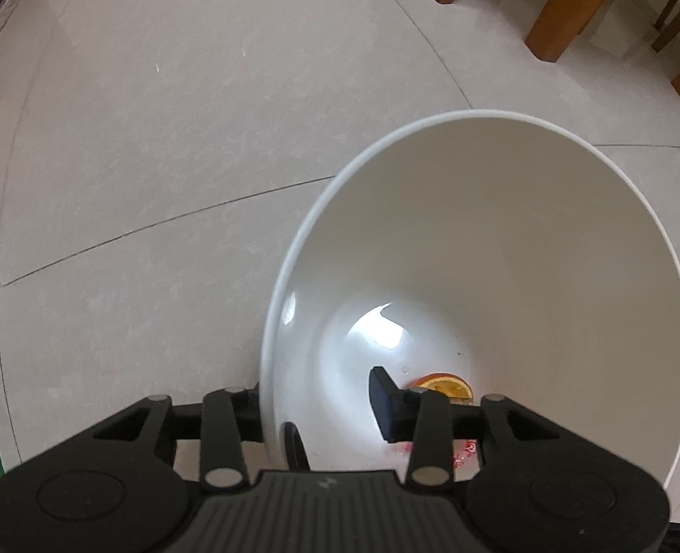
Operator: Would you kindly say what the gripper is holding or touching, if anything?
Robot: The gripper is over the edge of the white bin, but I'm afraid I can't tell whether it is touching or holding anything.
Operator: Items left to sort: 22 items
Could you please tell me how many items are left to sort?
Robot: There are 22 items left to sort.
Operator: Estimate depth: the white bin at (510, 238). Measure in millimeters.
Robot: Around 187 millimeters.
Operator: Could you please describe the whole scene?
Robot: A black gripper is positioned over a large, round white bin standing on a light tiled floor. Inside the bin there is something with what looks like an orange slice and some pinkish-red parts, partly hidden by the gripper. Brown wooden legs, apparently from furniture, can be seen near the top right.
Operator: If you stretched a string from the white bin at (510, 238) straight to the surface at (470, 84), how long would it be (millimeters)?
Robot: Around 397 millimeters.
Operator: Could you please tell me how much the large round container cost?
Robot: Sorry, I can't tell.
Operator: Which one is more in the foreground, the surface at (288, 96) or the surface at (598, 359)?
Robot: The surface at (598, 359).
